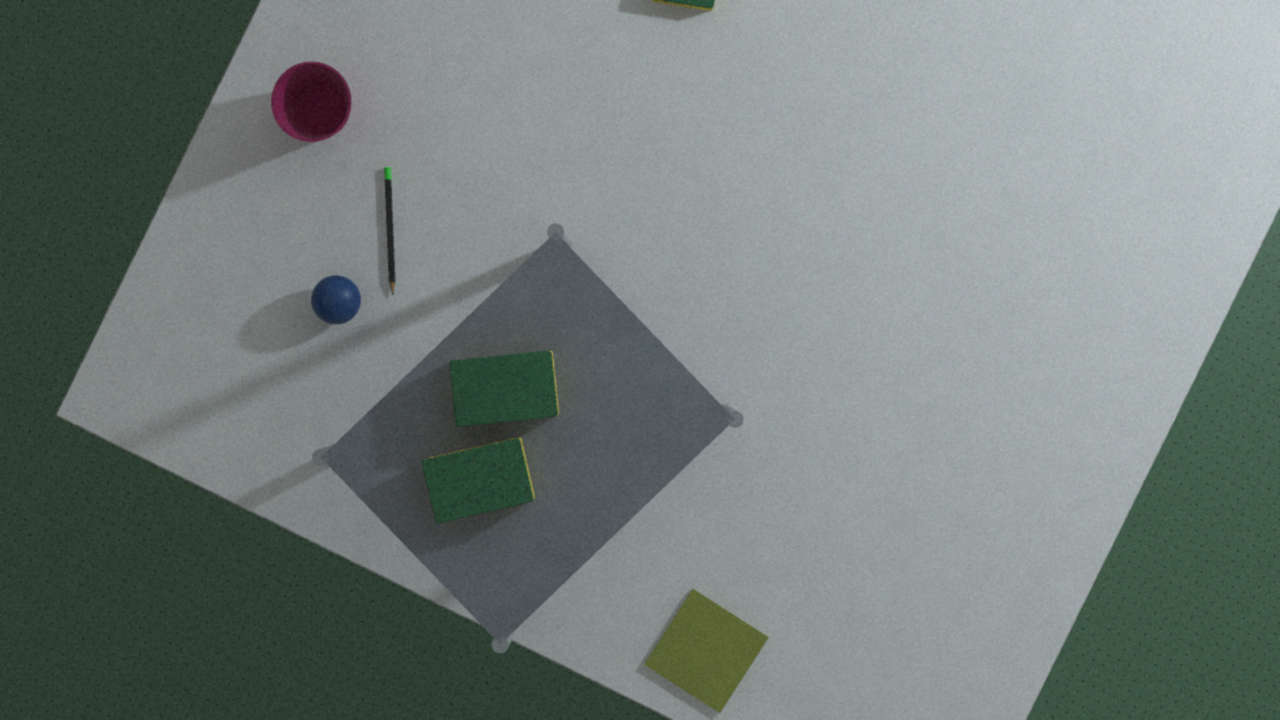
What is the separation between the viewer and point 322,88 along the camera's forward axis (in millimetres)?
2641

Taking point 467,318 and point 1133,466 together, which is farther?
point 1133,466

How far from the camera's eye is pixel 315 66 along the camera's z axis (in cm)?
256.5

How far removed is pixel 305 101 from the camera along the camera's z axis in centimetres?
264.1

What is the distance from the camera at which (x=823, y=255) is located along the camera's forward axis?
8.682 ft

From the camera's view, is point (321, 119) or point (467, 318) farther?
point (321, 119)

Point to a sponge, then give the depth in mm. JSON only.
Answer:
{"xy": [478, 480], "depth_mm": 2326}

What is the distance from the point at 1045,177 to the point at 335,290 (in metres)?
0.824

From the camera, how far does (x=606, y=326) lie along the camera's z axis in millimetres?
2357

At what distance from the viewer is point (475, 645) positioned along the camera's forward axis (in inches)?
137.46

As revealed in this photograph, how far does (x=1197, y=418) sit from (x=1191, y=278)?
0.889 meters

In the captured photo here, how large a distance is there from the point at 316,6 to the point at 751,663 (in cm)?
90.8

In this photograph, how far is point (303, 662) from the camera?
3492mm

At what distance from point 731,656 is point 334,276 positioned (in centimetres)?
63.0

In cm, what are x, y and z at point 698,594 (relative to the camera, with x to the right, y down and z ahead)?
(6.7, 27.0, 264.1)

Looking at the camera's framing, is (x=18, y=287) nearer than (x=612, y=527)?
No

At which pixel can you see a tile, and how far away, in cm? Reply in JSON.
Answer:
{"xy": [706, 650], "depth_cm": 264.2}

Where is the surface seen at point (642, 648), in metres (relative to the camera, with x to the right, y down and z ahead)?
(0.003, 0.333, 2.649)

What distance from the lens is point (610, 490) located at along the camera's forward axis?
235.7cm
